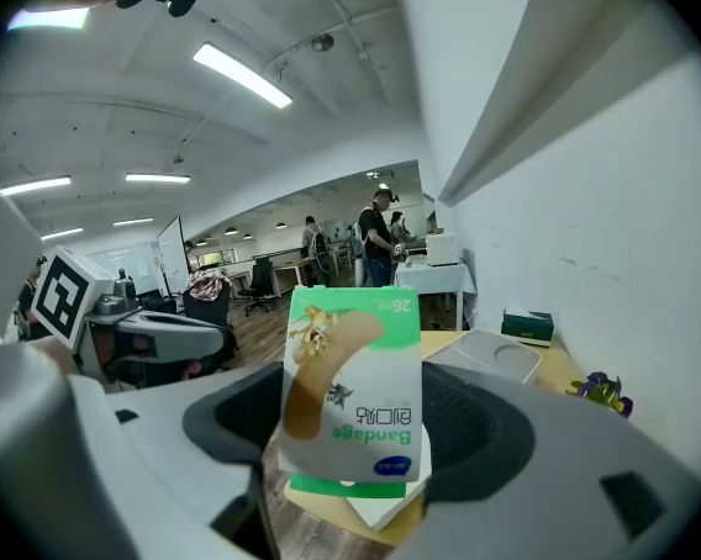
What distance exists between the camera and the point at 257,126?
239.2 cm

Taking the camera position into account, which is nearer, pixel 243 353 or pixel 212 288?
pixel 212 288

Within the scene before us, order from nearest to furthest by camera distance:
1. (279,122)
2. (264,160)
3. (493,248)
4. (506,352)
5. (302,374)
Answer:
(302,374) < (506,352) < (493,248) < (279,122) < (264,160)

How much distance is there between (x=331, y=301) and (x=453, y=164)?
4.398ft

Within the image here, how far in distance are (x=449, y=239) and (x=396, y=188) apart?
5253mm

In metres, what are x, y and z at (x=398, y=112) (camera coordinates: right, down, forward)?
(0.720, -2.513, 2.161)

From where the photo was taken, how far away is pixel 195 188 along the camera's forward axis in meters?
3.739

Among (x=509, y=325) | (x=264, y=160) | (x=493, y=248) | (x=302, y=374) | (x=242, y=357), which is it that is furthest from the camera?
(x=264, y=160)

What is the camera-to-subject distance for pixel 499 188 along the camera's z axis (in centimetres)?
71.4

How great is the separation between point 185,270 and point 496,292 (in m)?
2.704

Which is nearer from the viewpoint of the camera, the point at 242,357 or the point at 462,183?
the point at 462,183

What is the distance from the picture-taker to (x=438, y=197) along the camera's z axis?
2113mm

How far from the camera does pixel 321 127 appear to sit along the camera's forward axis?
256.1 cm

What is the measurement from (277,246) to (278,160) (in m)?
3.055

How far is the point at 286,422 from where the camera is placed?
76 mm

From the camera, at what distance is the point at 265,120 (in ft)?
7.604

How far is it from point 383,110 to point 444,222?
1990 mm

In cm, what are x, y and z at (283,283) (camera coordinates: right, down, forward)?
(-156.2, 7.7, 417.3)

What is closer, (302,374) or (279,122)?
(302,374)

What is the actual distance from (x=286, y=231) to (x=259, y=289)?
264.5 cm

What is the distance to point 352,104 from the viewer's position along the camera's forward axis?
2.278 metres

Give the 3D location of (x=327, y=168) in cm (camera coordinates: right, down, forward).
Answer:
(-37.3, -181.7, 272.5)

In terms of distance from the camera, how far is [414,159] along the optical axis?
2308 mm
